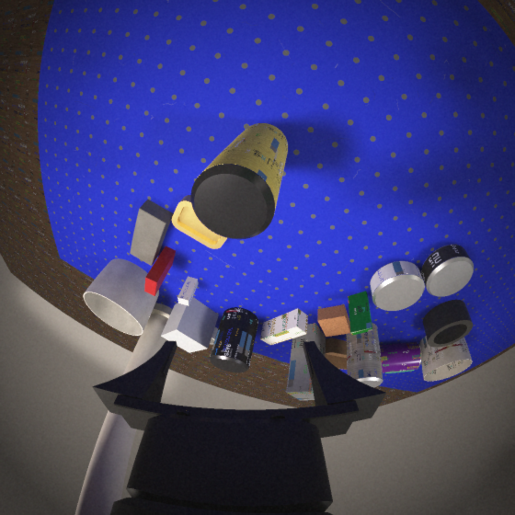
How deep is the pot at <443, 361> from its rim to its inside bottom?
3.4 in.
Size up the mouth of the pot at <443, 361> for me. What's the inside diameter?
4.8 in.
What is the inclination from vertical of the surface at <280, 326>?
0 deg.
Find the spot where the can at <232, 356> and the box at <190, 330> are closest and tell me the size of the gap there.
0.4 in.
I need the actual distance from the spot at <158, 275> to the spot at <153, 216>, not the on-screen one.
3.5 in.
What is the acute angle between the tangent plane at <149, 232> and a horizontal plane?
0 deg.
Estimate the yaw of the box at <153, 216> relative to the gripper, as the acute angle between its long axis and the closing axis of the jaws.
59 deg.
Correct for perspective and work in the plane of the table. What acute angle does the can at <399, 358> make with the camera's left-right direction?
12 deg.
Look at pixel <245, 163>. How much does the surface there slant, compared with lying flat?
89 deg.
